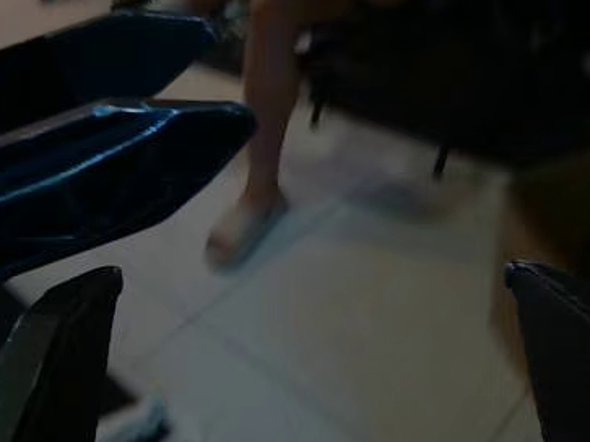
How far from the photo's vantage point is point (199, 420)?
106.2cm

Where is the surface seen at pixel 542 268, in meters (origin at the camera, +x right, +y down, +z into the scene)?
(0.039, 0.007, 0.108)

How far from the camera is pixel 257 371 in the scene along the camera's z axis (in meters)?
1.13

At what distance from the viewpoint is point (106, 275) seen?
4.39 inches

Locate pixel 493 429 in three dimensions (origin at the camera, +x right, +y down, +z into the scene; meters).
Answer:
(0.292, 0.307, 1.005)

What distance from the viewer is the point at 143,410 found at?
3.489 ft

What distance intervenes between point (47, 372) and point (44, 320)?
0.01 meters

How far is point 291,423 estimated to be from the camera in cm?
104.4

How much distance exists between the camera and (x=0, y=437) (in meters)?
0.07

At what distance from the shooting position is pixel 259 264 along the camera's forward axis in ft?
4.40

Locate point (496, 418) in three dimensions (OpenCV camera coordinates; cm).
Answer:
(30.1, 29.4, 101.8)

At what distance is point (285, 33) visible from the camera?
4.095ft

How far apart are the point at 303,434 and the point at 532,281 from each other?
974 millimetres

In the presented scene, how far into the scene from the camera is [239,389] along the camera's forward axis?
3.614 ft
